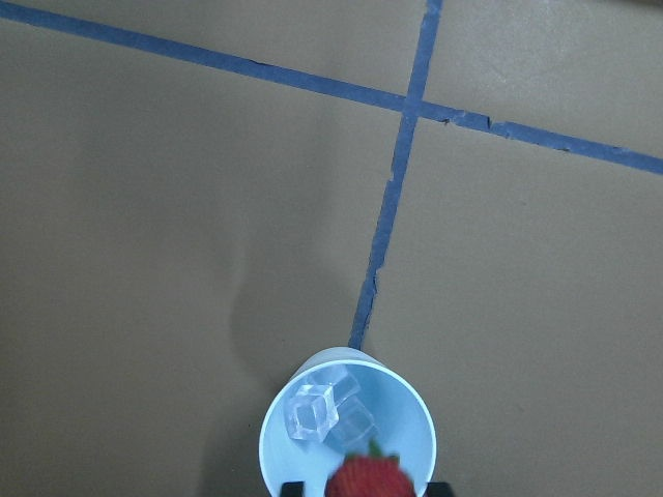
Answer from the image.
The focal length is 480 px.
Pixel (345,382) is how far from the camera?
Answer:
28.1 cm
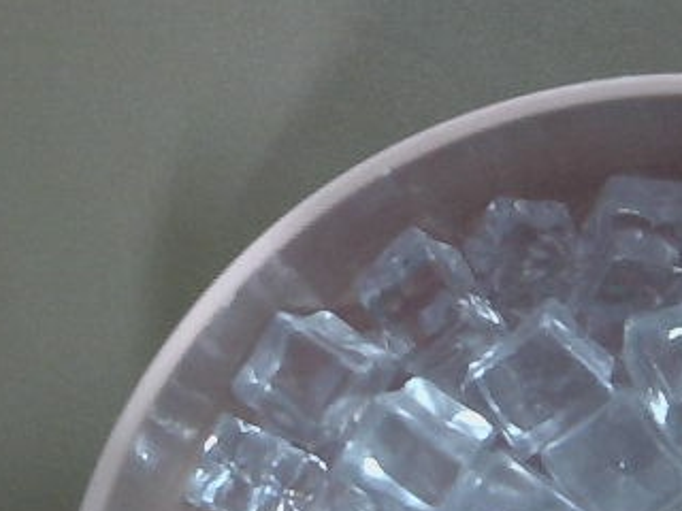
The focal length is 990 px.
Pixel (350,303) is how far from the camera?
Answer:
20.9 cm
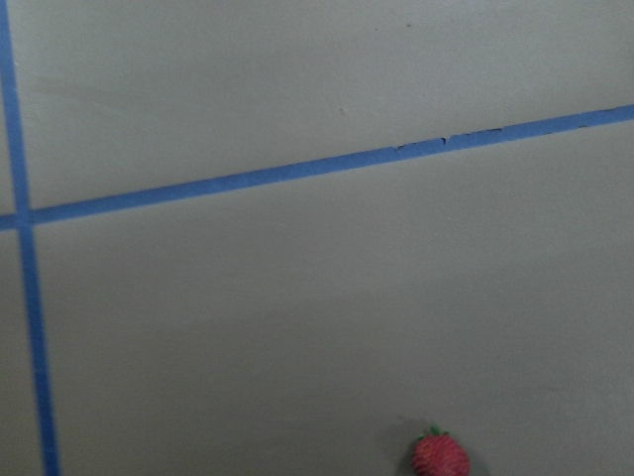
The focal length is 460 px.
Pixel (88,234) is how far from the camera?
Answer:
28.2 cm
